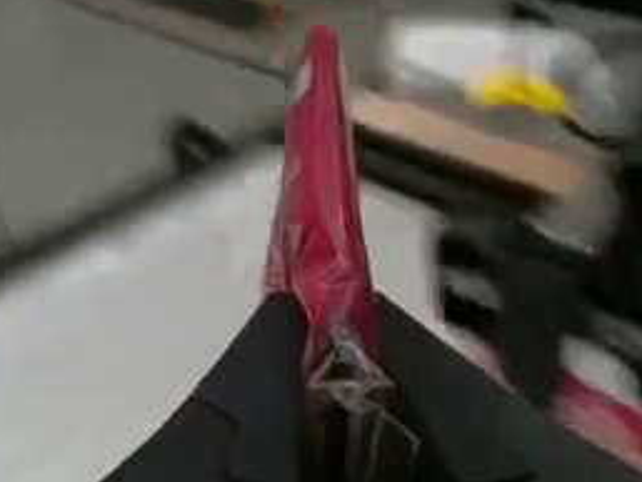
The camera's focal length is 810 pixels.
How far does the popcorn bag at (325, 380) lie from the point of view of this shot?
About 0.3 feet.
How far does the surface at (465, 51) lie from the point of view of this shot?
About 5.8 feet.
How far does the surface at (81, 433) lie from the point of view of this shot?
About 1.7 feet.
